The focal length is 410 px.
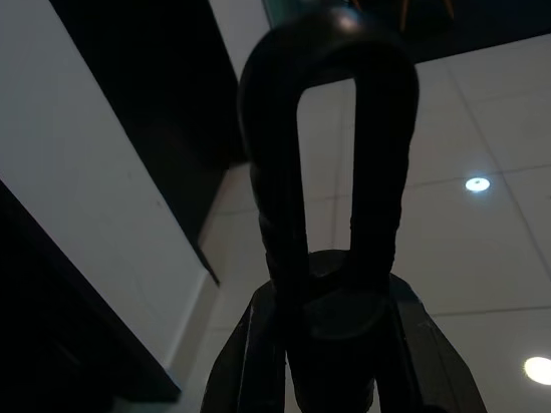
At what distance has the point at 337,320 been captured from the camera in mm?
78

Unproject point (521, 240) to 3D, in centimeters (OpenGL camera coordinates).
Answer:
(57.8, -7.9, -92.7)

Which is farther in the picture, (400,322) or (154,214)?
(154,214)

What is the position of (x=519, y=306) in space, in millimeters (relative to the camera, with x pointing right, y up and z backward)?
(505, -207, -815)

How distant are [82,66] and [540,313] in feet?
3.364

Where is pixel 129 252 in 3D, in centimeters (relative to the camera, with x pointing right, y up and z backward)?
(-29.7, -9.3, -84.3)

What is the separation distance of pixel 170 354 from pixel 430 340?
0.913 meters

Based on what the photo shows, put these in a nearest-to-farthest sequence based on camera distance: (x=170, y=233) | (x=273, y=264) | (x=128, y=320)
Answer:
1. (x=273, y=264)
2. (x=128, y=320)
3. (x=170, y=233)

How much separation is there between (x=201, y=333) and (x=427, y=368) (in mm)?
1005

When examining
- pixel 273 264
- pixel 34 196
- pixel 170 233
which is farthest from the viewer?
pixel 170 233

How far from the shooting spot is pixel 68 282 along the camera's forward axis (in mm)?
709

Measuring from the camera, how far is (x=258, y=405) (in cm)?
6.7

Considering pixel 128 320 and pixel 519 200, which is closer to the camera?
pixel 128 320

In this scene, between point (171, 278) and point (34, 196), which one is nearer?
point (34, 196)

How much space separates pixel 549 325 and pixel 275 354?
0.905 meters

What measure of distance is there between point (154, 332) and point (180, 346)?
9.2cm

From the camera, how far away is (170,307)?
3.053 feet

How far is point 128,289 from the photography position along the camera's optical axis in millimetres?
822

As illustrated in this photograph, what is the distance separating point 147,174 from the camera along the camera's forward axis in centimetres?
93.8

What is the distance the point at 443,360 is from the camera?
7.0 cm

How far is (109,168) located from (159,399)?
51.1 centimetres

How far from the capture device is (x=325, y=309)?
0.080m

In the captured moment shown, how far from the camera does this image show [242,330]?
0.079m
